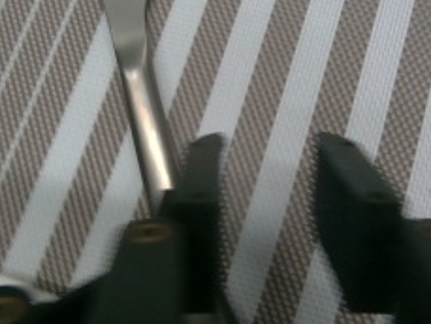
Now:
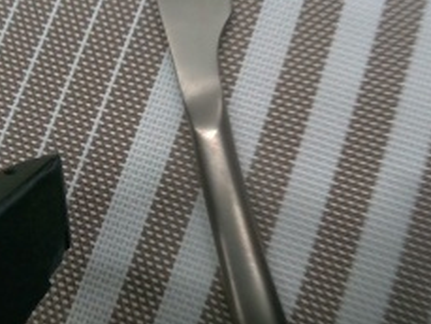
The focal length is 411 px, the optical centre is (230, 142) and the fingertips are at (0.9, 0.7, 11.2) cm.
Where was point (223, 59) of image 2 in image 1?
[149, 18]
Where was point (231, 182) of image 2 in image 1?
[152, 111]
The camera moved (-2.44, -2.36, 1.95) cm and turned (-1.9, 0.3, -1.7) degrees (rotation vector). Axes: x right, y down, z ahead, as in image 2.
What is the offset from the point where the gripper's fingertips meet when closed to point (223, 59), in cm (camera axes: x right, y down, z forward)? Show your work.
In image 1: (149, 18)
Lens distortion: small
Corrected for the turn = (149, 18) rotated by (1.9, -0.3, 1.7) degrees = (150, 0)
Disparity in x = 150 − 223 = -73 px
Pixels from centre = 150 − 230 = -80 px
Depth = (focal length × move right − pixels from centre × move ahead) / disparity = (411 × (-2.44) − (-80) × 1.95) / (-73) = (-1002.84 − (-156)) / (-73) = -846.84 / (-73) = 11.6 cm
Right of the camera = (x − centre x) × depth / focal length = (223 − 230) × 11.6 / 411 = -0.2 cm
Down from the camera = (y − centre y) × depth / focal length = (59 − 142) × 11.6 / 411 = -2.3 cm
Offset = (right, down, depth) − fingertips = (-0.2, -2.3, 11.6) − (0.9, 0.7, 11.2) = (-1.1, -3.0, 0.4) cm
Between the fingers? no
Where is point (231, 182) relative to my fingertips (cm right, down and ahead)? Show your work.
In image 1: (152, 111)
Lens distortion: small
Corrected for the turn = (152, 111) rotated by (1.9, -0.3, 1.7) degrees = (151, 95)
Disparity in y = 95 − 182 = -87 px
Pixels from centre = 95 − 142 = -47 px
Depth = (focal length × move down − pixels from centre × move ahead) / disparity = (411 × (-2.36) − (-47) × 1.95) / (-87) = (-969.96 − (-91.65)) / (-87) = -878.31 / (-87) = 10.1 cm
Right of the camera = (x − centre x) × depth / focal length = (231 − 230) × 10.1 / 411 = 0.0 cm
Down from the camera = (y − centre y) × depth / focal length = (182 − 142) × 10.1 / 411 = 1.0 cm
Offset = (right, down, depth) − fingertips = (0.0, 1.0, 10.1) − (0.9, 0.7, 11.2) = (-0.9, 0.3, -1.1) cm
Between the fingers? yes
